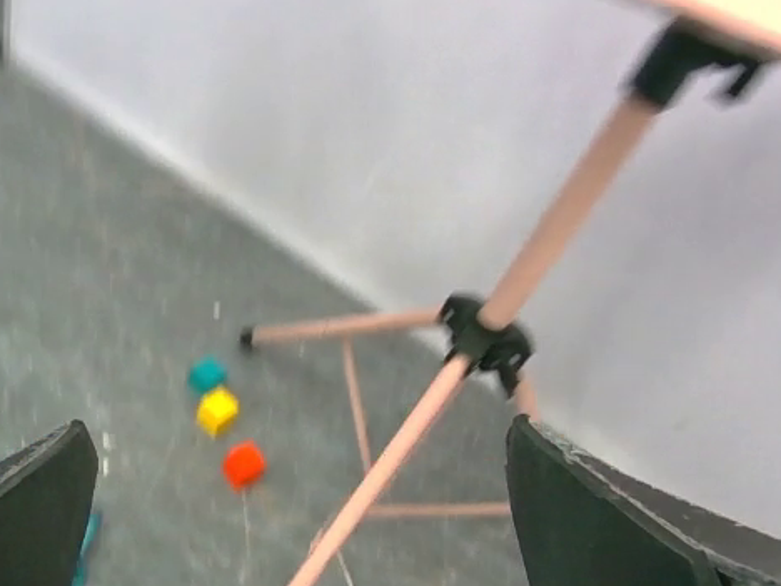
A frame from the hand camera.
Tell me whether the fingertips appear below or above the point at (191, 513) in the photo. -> Above.
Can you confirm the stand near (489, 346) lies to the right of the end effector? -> yes
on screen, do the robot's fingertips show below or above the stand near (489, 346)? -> Below.
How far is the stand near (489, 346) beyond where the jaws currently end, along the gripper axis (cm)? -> About 19.8 centimeters.
